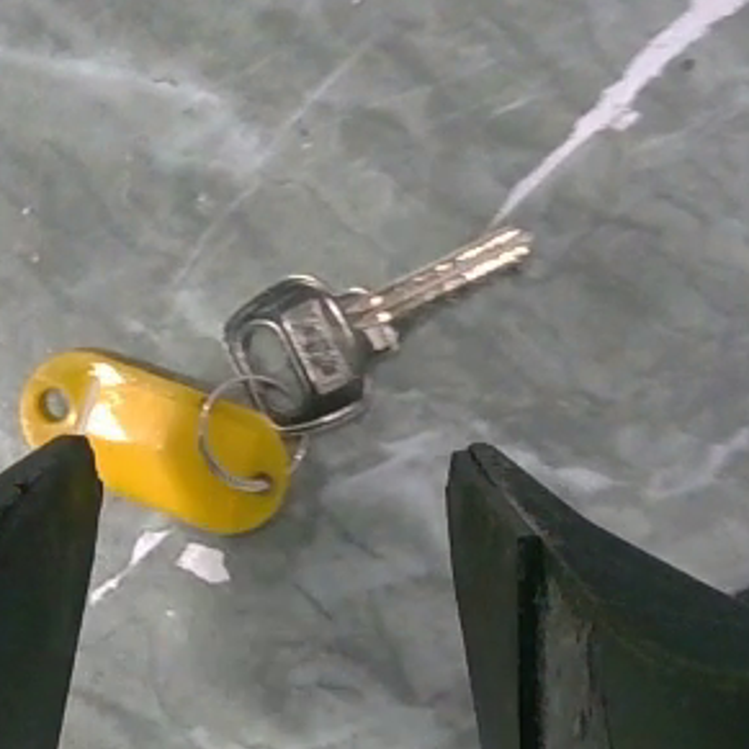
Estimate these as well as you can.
1. Whats the length of the yellow key tag seen at column 140, row 413
Roughly 49 mm
2. Would you say the yellow key tag seen at column 140, row 413 is wider than 40 mm? True or false?
False
3. Give me the range from the camera to the yellow key tag seen at column 140, row 413.
Roughly 172 mm
